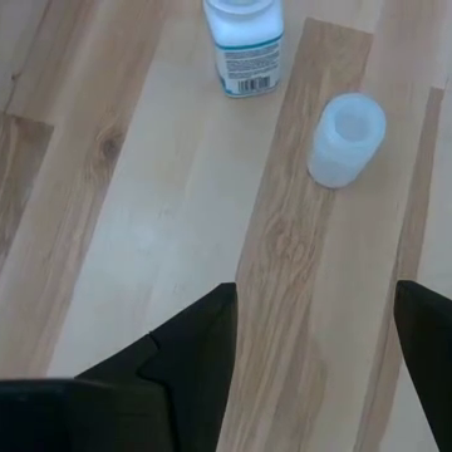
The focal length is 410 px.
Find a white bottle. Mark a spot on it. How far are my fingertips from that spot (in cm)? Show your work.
Where the fingertips would meet: at (316, 301), depth ~ 11.0 cm
White bottle: at (245, 20), depth ~ 19.1 cm
Ahead = object depth - fingertip depth = 19.1 - 11.0 = 8.1 cm
Right of the fingertips ~ -2.6 cm
Down from the fingertips ~ -11.8 cm
Distance = sqrt(ahead**2 + right**2 + down**2) = sqrt(8.1**2 + (-2.6)**2 + (-11.8)**2) = 14.5 cm
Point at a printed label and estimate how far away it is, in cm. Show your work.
Pixel: (247, 64)
Opposite edges: (219, 73), (279, 64)
Size in pixels = sqrt((279 - 219)**2 + (73 - 64)**2) = 61 px
True size ~ 3.4 cm
Distance from the camera = focal length * true size / size in pixels = 410 * 3.4 / 61 = 22.9 cm
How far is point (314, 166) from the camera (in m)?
0.234
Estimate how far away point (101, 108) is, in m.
0.253
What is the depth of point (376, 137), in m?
0.194
